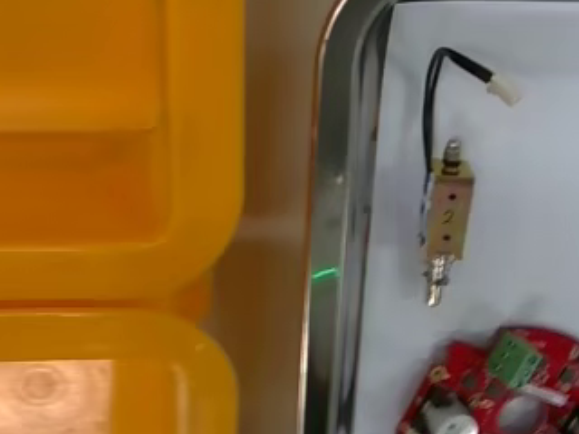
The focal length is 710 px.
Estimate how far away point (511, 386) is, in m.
0.255
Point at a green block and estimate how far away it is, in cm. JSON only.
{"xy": [512, 362], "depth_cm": 25.6}
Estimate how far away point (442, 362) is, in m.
0.268
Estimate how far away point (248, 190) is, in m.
0.239
